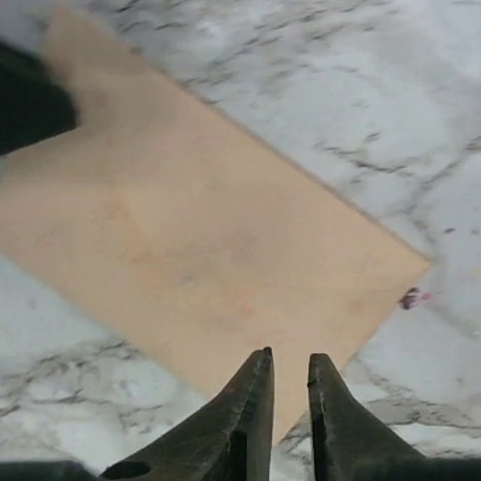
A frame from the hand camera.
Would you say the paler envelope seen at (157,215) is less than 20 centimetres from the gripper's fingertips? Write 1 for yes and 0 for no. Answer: 1
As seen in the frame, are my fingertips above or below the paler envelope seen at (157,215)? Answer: below
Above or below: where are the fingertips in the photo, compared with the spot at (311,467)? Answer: above
